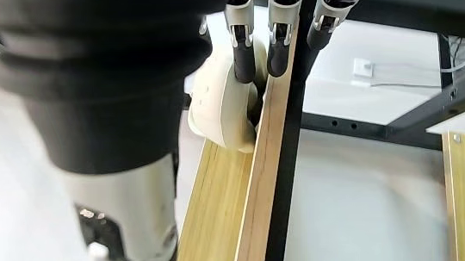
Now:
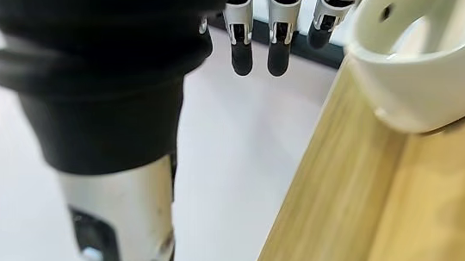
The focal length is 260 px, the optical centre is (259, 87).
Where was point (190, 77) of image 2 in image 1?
hidden
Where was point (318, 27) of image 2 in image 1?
on the gripper
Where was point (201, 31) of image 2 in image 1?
on the gripper
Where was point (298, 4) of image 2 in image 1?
on the gripper
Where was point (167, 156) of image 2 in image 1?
on the gripper
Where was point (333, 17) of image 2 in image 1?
on the gripper
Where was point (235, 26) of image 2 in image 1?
on the gripper
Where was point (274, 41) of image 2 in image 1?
on the gripper
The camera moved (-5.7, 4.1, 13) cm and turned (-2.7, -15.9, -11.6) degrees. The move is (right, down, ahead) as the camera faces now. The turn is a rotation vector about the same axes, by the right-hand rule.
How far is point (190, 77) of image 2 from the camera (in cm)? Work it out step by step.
Same point in image 1: hidden, so can't triangulate
Depth by eye ≈ 36.6 cm
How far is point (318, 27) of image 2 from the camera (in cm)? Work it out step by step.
Same point in image 1: it moves with the camera, so can't triangulate
Depth by eye ≈ 13.2 cm
